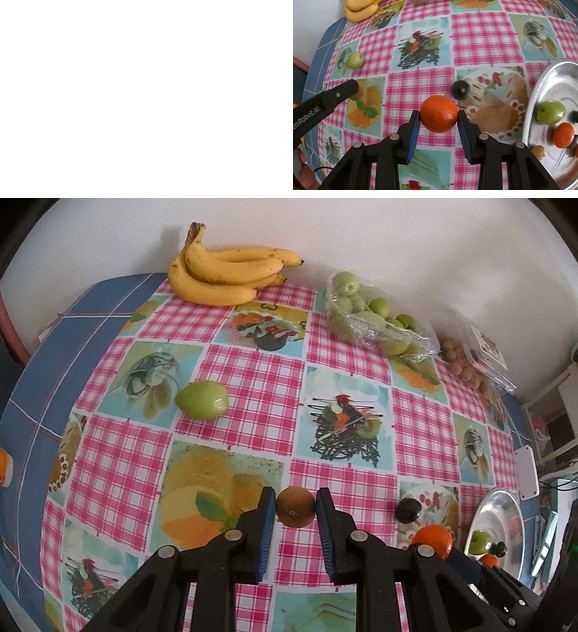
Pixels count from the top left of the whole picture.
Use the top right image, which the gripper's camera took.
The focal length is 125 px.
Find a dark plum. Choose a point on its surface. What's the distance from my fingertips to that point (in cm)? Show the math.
Where the fingertips would meet: at (438, 115), depth ≈ 12.9 cm
Dark plum: at (460, 90), depth ≈ 16.0 cm
Ahead = object depth - fingertip depth = 16.0 - 12.9 = 3.1 cm
Right of the fingertips ≈ 2.8 cm
Down from the fingertips ≈ -2.5 cm
Total distance = √(ahead² + right² + down²) = √(3.1² + 2.8² + (-2.5)²) = 4.9 cm
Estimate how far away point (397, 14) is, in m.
0.28
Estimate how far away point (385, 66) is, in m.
0.23
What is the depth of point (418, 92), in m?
0.20
